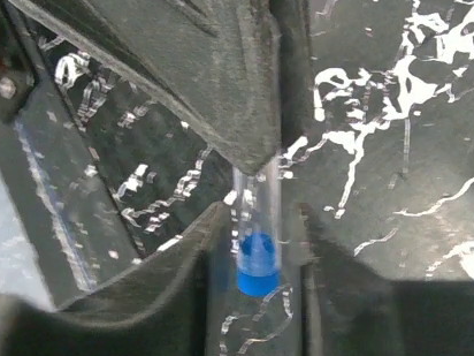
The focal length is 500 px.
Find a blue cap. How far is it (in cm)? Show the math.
Position in the image: (258, 273)
Edge pixels: (237, 264), (276, 264)
Span in pixels = 276 - 237 = 39 px
Real span ~ 1.1 cm
Depth = focal length * real span / span in pixels = 500 * 1.1 / 39 = 14.1 cm
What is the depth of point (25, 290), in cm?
47.9
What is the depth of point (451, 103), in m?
0.269
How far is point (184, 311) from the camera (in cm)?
9.7
